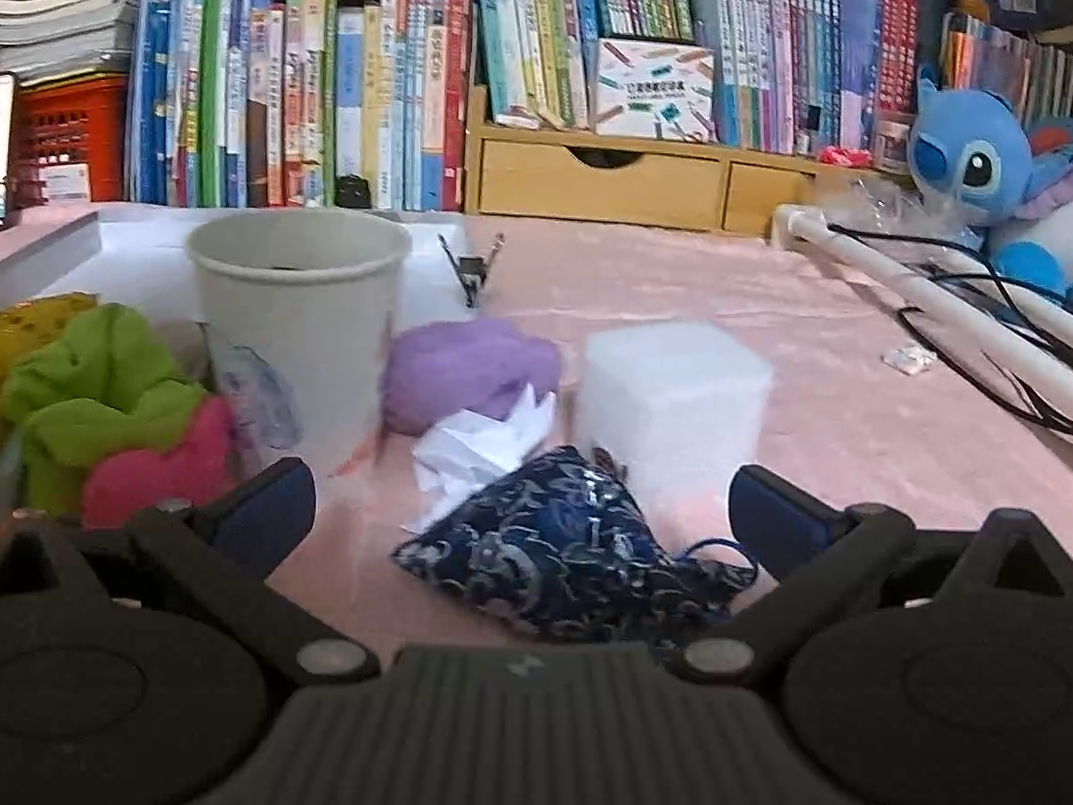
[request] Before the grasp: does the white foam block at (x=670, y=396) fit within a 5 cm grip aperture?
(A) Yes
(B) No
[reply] B
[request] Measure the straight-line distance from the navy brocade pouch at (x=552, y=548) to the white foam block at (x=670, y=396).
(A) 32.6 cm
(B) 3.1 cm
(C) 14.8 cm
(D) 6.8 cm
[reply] D
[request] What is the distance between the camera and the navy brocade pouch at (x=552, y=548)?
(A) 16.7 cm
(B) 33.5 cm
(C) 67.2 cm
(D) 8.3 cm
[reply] A
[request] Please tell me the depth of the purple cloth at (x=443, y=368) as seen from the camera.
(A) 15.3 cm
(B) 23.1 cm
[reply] B
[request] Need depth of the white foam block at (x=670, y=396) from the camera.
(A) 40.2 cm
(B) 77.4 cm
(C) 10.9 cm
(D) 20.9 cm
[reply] D
